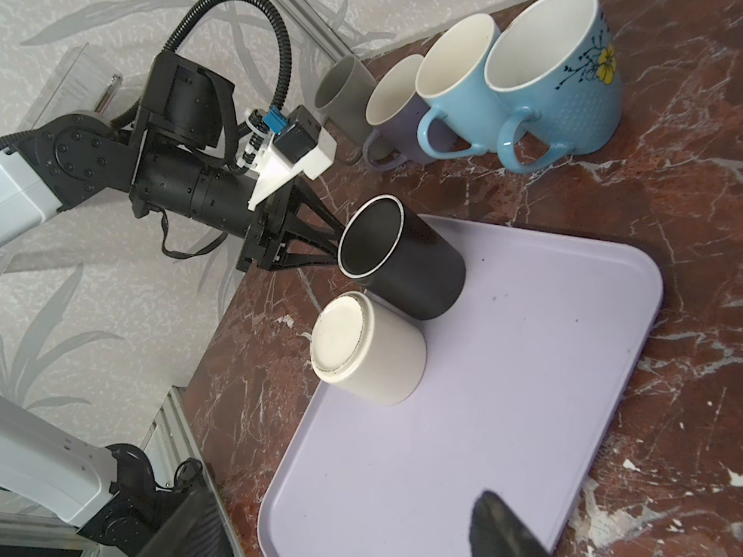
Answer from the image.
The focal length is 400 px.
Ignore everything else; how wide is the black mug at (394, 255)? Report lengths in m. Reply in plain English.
Around 0.074 m, I'd say.
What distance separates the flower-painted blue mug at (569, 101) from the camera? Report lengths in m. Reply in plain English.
That's 0.296 m.
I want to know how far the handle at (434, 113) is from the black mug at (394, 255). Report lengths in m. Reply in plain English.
0.141 m
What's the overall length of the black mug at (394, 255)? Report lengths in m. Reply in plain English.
About 0.122 m.
